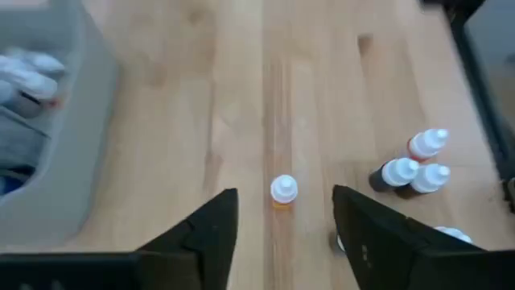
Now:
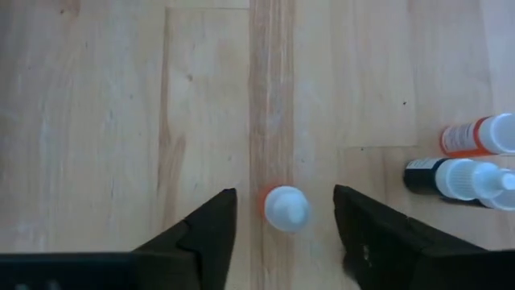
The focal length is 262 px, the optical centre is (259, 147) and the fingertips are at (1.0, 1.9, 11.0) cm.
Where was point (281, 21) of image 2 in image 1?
[282, 86]
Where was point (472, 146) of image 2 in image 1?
[408, 155]
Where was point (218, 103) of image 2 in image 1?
[243, 137]
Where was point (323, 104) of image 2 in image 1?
[311, 134]
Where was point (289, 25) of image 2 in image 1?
[287, 88]
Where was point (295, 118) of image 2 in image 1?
[293, 144]
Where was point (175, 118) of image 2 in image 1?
[216, 147]
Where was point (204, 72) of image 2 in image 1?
[234, 118]
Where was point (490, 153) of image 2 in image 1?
[419, 158]
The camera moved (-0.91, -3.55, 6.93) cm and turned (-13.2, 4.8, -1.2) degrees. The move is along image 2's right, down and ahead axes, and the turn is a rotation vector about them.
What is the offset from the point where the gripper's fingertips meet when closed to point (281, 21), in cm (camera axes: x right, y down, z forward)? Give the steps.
Match in image 1: (282, 86)
Lens distortion: small
Without the rotation = (282, 86) rotated by (13.2, -4.8, 1.2) degrees = (263, 18)
Disparity in x = 263 - 281 = -18 px
Pixels from centre = 263 - 259 = 4 px
Depth = (focal length * move right - pixels from centre * move ahead) / disparity = (262 * (-0.91) - 4 * 6.93) / (-18) = (-238.42 - 27.72) / (-18) = -266.14 / (-18) = 14.8 cm
Right of the camera = (x - centre x) * depth / focal length = (281 - 259) * 14.8 / 262 = 1.2 cm
Down from the camera = (y - centre y) * depth / focal length = (21 - 147) * 14.8 / 262 = -7.1 cm
Offset = (right, down, depth) - fingertips = (1.2, -7.1, 14.8) - (1.0, 1.9, 11.0) = (0.2, -9.0, 3.8) cm
If I closed now, would that point be between the fingertips? no
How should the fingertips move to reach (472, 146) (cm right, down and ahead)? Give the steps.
Match in image 1: (408, 155)
Lens distortion: small
Without the rotation = (408, 155) rotated by (13.2, -4.8, 1.2) degrees = (383, 98)
Disparity in x = 383 - 472 = -89 px
Pixels from centre = 383 - 259 = 124 px
Depth = (focal length * move right - pixels from centre * move ahead) / disparity = (262 * (-0.91) - 124 * 6.93) / (-89) = (-238.42 - 859.32) / (-89) = -1097.74 / (-89) = 12.3 cm
Right of the camera ~ 10.2 cm
Down from the camera ~ -0.1 cm
Offset = (right, down, depth) - fingertips = (10.2, -0.1, 12.3) - (1.0, 1.9, 11.0) = (9.2, -2.0, 1.3) cm
If I closed now, would that point be between the fingertips? no
